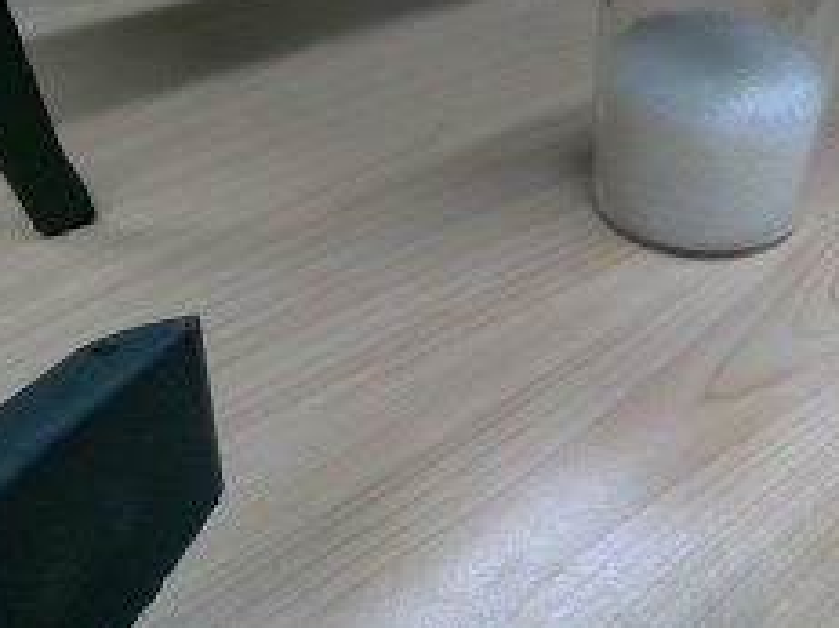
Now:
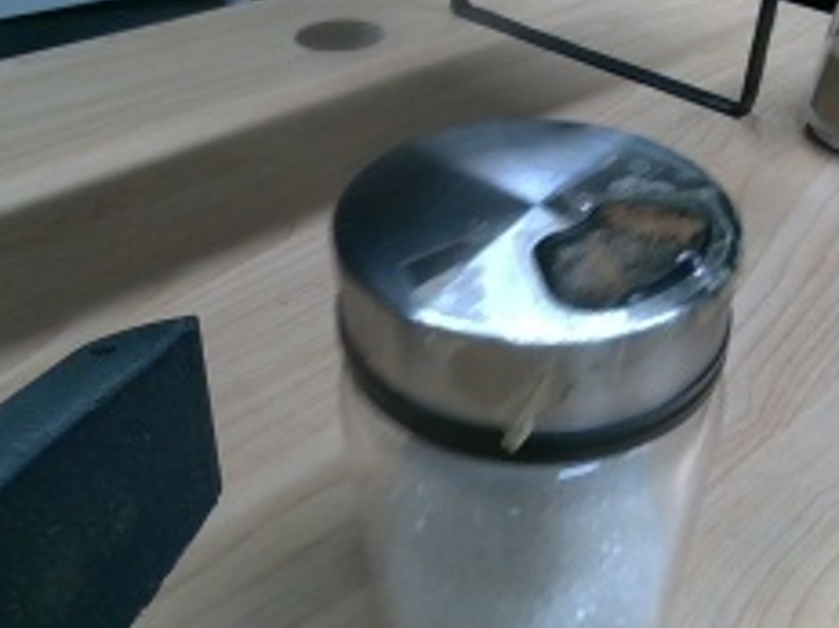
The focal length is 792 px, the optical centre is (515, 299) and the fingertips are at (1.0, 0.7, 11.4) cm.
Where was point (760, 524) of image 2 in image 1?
out of view
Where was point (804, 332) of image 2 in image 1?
out of view
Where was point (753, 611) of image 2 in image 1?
out of view
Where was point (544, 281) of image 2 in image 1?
out of view
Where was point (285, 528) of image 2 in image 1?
[499, 151]
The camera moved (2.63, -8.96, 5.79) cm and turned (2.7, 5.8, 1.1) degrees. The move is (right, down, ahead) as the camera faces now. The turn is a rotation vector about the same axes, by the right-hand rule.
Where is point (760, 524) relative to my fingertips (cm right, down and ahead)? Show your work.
Same point in image 1: out of view, so can't triangulate
Depth: about 19.6 cm
Right of the camera = (x - centre x) * depth / focal length = (760 - 515) * 19.6 / 792 = 6.1 cm
Down from the camera = (y - centre y) * depth / focal length = (524 - 299) * 19.6 / 792 = 5.6 cm
From the fingertips = (right, down, depth) - fingertips = (6.1, 5.6, 19.6) - (1.0, 0.7, 11.4) = (5.1, 4.9, 8.2) cm
Between the fingers? no
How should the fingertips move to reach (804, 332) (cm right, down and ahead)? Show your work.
Same point in image 1: out of view, so can't triangulate
Depth: about 25.8 cm
Right of the camera = (x - centre x) * depth / focal length = (804 - 515) * 25.8 / 792 = 9.4 cm
Down from the camera = (y - centre y) * depth / focal length = (332 - 299) * 25.8 / 792 = 1.1 cm
From the fingertips = (right, down, depth) - fingertips = (9.4, 1.1, 25.8) - (1.0, 0.7, 11.4) = (8.4, 0.4, 14.4) cm
Between the fingers? no
